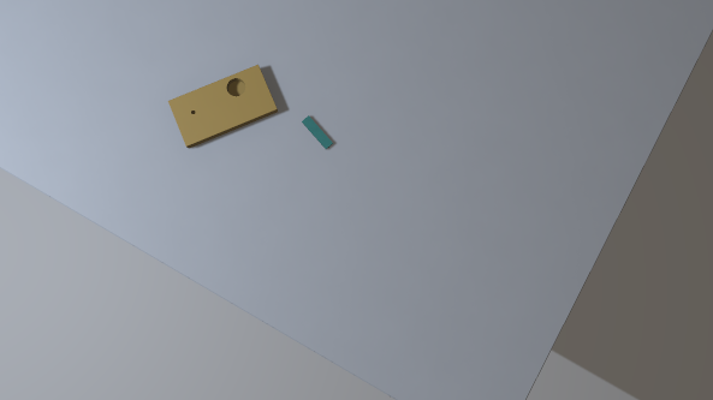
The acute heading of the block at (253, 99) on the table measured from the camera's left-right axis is 23°.
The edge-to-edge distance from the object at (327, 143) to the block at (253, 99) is 1.7 in.
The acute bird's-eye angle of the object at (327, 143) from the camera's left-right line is 49°.
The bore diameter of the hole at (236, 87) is 1.2 in.
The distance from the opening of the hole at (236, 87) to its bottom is 0.7 in.
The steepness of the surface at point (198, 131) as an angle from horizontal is 0°.
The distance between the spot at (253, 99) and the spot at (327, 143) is 5.6 in.
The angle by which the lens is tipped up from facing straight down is 6°.
